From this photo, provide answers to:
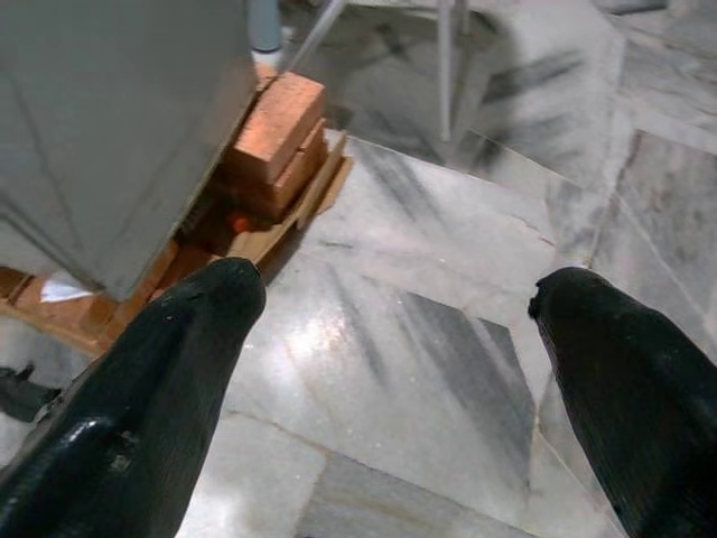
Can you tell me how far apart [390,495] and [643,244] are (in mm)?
717

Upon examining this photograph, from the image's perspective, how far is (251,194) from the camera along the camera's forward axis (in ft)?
2.794

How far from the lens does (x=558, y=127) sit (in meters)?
1.090

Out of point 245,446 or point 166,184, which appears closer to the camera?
point 166,184

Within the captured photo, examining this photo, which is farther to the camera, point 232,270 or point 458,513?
point 458,513

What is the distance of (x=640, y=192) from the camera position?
1012 millimetres

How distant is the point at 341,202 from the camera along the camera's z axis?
37.48 inches

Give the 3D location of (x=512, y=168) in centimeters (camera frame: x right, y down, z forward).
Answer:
(34.1, -21.3, 101.8)

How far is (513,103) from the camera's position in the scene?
111.7 cm

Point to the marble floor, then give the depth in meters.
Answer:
(426,370), 0.804 meters

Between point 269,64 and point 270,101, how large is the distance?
1.304 feet

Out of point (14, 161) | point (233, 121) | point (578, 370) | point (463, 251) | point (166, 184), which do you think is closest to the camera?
point (578, 370)

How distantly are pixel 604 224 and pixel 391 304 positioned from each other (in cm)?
49.8

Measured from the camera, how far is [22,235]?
466 mm

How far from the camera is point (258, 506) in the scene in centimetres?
70.1

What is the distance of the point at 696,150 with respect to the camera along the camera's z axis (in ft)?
3.551

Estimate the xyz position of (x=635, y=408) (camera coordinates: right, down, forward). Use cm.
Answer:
(4.2, 2.2, 6.9)

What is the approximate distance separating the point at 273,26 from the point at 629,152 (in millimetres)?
900
